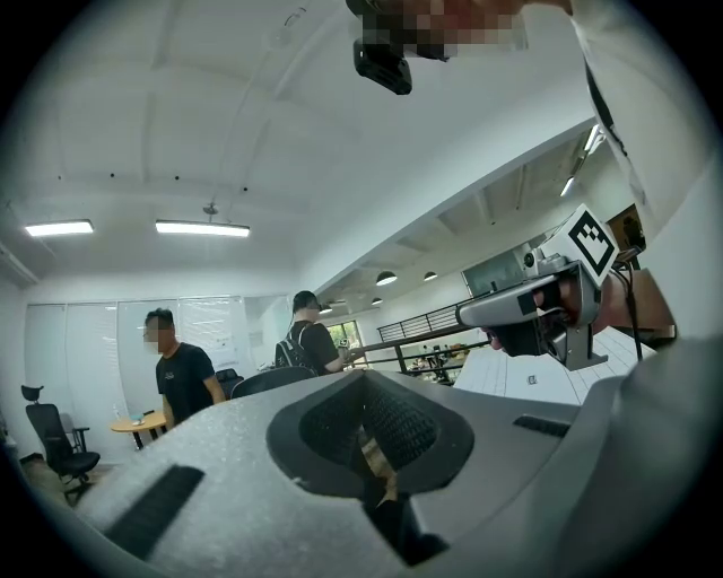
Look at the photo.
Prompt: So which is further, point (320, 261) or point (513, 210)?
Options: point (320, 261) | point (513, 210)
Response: point (513, 210)

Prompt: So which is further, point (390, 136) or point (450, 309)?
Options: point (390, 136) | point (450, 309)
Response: point (450, 309)

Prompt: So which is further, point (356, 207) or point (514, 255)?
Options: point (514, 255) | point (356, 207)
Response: point (514, 255)

